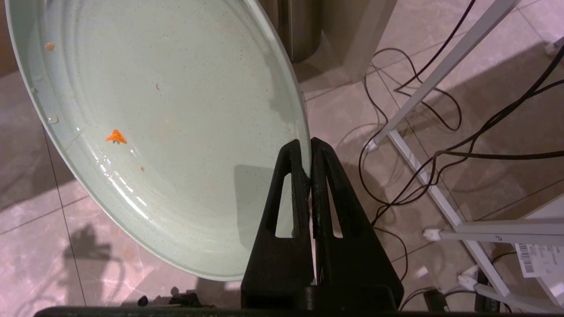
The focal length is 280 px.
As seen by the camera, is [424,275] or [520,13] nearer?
[424,275]

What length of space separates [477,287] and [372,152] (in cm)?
48.6

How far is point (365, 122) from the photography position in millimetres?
982

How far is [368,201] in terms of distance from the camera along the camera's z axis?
913 millimetres

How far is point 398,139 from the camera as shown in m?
0.803

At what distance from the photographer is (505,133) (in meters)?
0.954

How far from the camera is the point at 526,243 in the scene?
0.525 metres

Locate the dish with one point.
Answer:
(176, 132)

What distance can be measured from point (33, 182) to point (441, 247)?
4.516 ft

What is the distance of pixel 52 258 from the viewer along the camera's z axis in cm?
91.4

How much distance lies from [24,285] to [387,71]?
1.405 metres

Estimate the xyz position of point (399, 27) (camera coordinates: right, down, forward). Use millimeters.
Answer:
(442, -500, 1067)

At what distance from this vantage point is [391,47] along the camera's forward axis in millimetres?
1048

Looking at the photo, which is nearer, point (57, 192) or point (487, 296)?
point (487, 296)

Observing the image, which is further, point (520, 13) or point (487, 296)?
point (520, 13)

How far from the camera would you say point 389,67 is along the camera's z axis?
1028 mm

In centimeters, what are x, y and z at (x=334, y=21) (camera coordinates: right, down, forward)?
(17.3, -45.6, 93.6)

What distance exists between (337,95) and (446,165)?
0.433 metres
